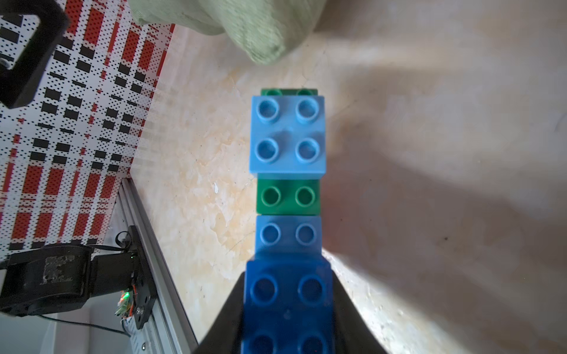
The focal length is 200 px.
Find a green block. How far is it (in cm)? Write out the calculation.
Location: (284, 197)
Edges: (257, 197), (319, 197)
Size in pixels = 319 - 257 = 62 px
True size ≈ 3.1 cm
Distance from the camera = focal length * true size / size in pixels = 200 * 3.1 / 62 = 10.0 cm
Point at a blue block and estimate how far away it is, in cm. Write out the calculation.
Location: (288, 155)
Edges: (250, 137), (324, 137)
Size in pixels = 324 - 250 = 74 px
True size ≈ 3.3 cm
Distance from the camera = focal length * true size / size in pixels = 200 * 3.3 / 74 = 8.9 cm
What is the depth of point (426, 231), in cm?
11.9
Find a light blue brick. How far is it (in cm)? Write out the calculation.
Location: (290, 234)
Edges: (255, 234), (321, 235)
Size in pixels = sqrt((321 - 255)^2 + (235 - 234)^2) = 66 px
True size ≈ 3.1 cm
Distance from the camera = focal length * true size / size in pixels = 200 * 3.1 / 66 = 9.4 cm
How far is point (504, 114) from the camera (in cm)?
10.5
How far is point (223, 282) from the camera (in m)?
0.23
